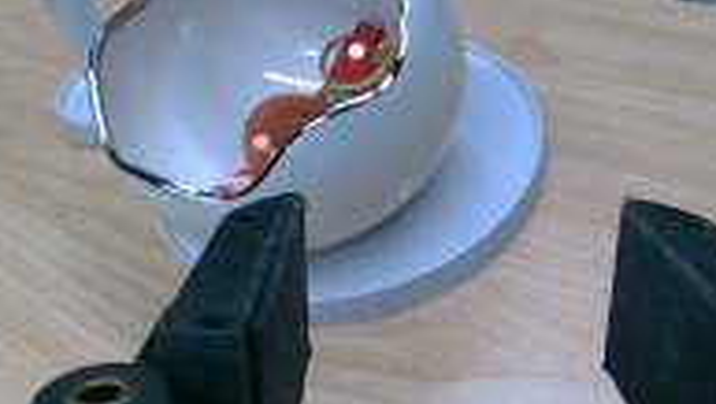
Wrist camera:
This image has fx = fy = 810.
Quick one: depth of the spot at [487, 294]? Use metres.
It's 0.295 m away.
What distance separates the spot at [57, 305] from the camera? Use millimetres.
About 341 mm from the camera.
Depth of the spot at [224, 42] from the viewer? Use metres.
Roughly 0.344 m from the viewpoint.
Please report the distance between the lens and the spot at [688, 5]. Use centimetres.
Around 39.1 cm.
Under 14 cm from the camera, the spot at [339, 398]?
No.
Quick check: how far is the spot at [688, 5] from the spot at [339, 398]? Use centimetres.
It comes to 26.2 cm.
